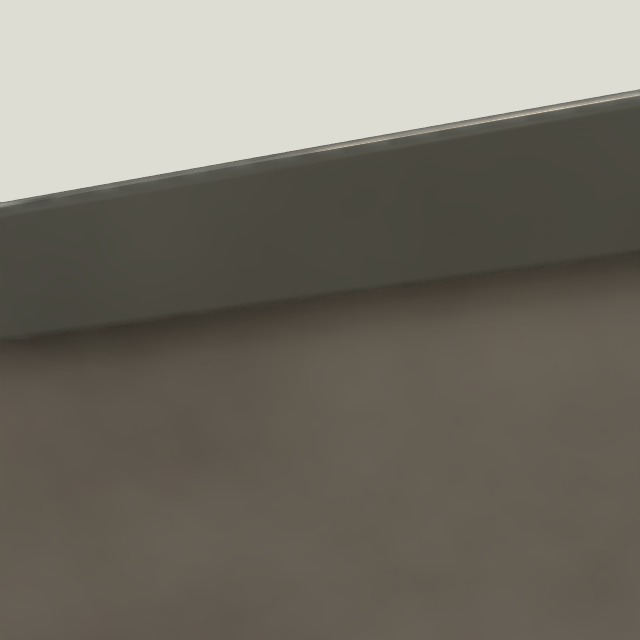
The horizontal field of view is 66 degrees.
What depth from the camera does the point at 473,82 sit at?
14.0 cm

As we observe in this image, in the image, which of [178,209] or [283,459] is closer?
[178,209]

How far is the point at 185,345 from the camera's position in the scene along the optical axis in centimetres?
19.4

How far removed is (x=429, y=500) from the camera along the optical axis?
215 mm

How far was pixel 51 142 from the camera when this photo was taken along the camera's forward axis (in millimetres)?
155

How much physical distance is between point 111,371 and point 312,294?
10.8cm

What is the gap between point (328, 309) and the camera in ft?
0.60

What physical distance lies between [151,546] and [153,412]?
0.08 m

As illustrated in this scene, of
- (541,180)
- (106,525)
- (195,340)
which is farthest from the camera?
(106,525)

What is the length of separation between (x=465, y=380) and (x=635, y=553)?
4.75 inches

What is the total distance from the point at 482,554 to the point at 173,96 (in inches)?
8.93

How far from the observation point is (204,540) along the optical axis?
0.23 meters

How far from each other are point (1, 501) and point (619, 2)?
0.31 metres

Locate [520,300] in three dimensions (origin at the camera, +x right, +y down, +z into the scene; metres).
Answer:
(0.073, -0.007, 0.177)

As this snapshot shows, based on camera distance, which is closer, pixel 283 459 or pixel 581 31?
pixel 581 31

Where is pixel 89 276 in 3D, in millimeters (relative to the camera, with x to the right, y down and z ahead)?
(-67, -13, 141)

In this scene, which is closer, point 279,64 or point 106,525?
point 279,64

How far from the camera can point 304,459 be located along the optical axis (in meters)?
0.21

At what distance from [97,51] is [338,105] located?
73 mm

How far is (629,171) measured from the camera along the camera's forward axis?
12.0 cm

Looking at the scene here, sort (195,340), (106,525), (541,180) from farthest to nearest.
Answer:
(106,525) > (195,340) > (541,180)

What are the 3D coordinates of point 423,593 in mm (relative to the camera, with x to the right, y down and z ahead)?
(51, 134, 238)

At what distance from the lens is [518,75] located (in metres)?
0.14
